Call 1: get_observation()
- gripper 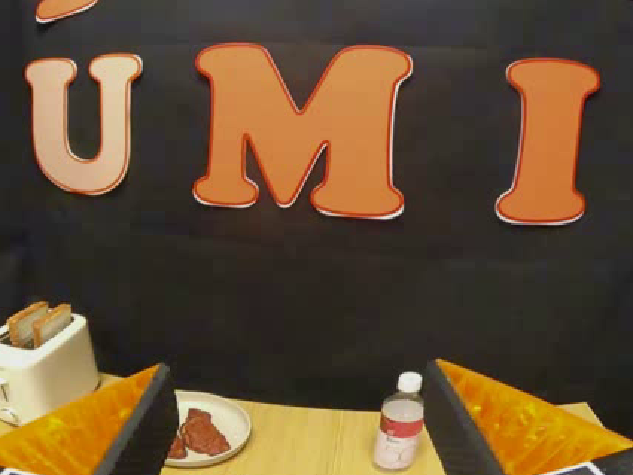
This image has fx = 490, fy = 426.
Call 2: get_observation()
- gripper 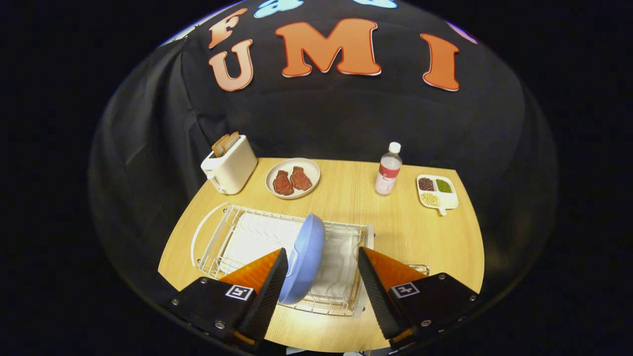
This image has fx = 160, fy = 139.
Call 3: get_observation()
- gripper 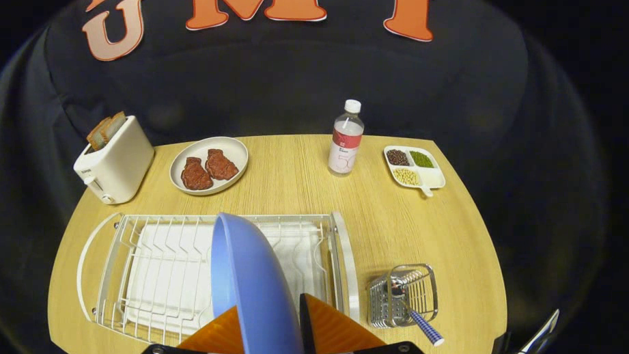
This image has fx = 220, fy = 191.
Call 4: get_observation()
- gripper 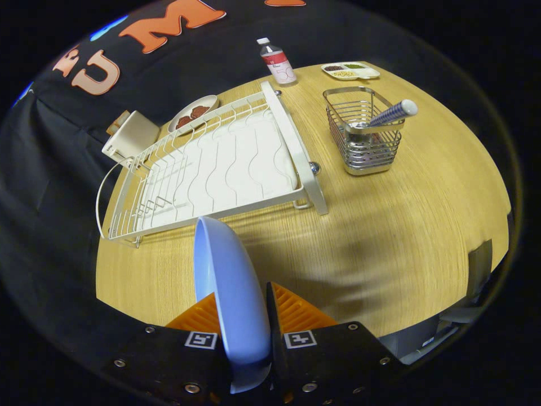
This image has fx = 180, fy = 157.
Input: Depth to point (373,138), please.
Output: ~17 cm
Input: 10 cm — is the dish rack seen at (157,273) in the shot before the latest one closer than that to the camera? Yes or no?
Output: no
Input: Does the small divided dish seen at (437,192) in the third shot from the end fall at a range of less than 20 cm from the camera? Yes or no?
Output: no
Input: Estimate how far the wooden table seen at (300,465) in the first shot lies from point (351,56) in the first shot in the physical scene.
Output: ~69 cm
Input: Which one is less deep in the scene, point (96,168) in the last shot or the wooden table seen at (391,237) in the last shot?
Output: the wooden table seen at (391,237) in the last shot
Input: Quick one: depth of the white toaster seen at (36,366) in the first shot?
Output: ~58 cm
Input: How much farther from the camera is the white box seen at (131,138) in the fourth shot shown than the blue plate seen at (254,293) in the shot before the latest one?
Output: 35 cm
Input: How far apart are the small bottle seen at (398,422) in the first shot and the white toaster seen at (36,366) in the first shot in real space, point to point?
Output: ~49 cm
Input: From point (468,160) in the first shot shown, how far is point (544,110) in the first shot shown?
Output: ~15 cm
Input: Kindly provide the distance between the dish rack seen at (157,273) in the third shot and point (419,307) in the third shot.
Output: ~46 cm
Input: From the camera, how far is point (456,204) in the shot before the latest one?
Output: ~46 cm
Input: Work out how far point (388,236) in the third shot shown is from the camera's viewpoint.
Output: ~40 cm
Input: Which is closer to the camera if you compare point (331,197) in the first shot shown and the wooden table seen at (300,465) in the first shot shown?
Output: the wooden table seen at (300,465) in the first shot shown
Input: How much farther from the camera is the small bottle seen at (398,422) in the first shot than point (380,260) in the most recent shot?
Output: 40 cm
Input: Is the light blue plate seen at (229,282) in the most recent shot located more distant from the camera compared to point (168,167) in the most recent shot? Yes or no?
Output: no
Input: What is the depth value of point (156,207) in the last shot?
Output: ~35 cm
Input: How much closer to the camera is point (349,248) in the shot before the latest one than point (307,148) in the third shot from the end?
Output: 46 cm
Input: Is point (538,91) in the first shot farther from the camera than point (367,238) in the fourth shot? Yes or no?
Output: yes
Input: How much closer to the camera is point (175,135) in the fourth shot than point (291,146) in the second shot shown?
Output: 39 cm
